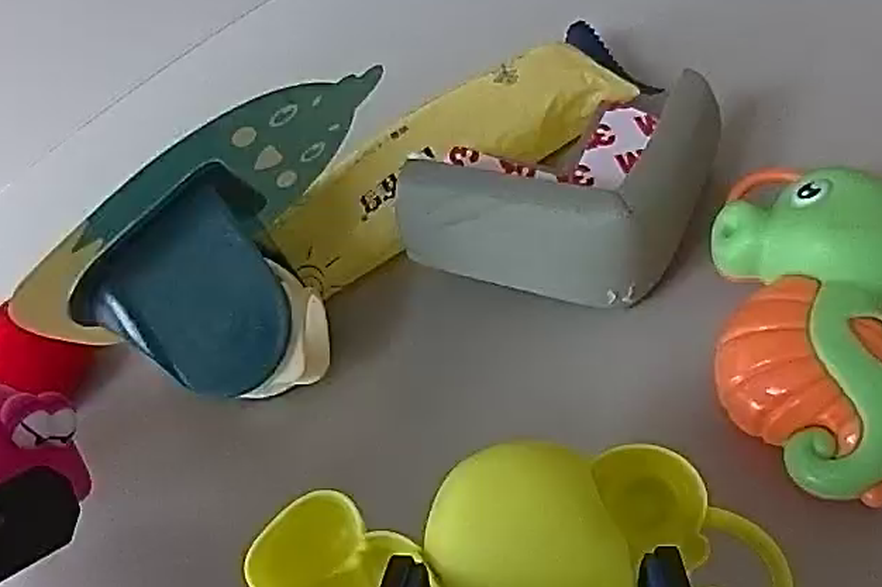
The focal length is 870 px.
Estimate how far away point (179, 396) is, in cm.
22.8
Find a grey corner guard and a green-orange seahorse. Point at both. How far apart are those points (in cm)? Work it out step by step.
Grey corner guard: pixel (550, 237), depth ≈ 18.8 cm
Green-orange seahorse: pixel (831, 321), depth ≈ 16.1 cm
Offset in the image plane ≈ 5.8 cm
Depth offset = 18.8 - 16.1 = 2.7 cm
Straight-line distance = √(offset in the image plane² + depth offset²) = √(5.8² + 2.7²) = 6.4 cm
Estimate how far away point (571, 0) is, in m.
0.287
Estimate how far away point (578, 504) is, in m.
0.115
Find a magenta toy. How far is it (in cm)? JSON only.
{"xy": [0, 448], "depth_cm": 16.7}
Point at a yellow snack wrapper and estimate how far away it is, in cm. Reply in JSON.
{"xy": [479, 124], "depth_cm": 22.5}
